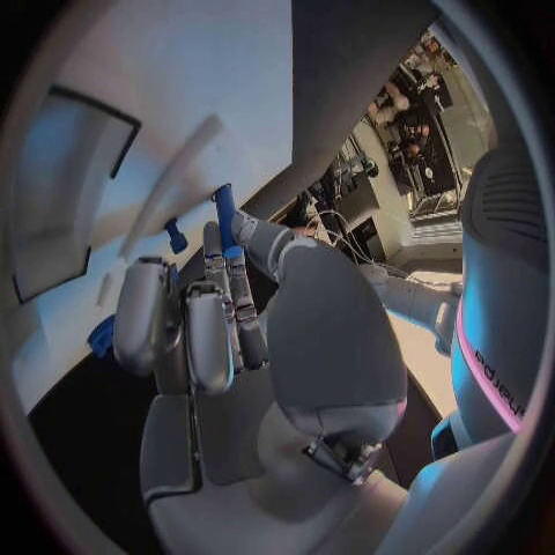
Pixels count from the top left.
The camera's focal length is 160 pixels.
Operator: What is the distance between the camera and the blue peg at (222, 214)?
Robot: 12.0 centimeters
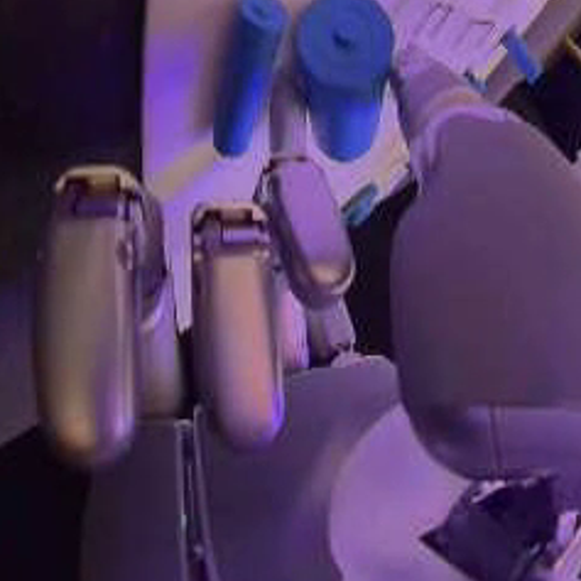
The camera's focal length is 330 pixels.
Operator: What is the distance between the camera and the spot at pixel (528, 64)?
Robot: 18.7 centimeters
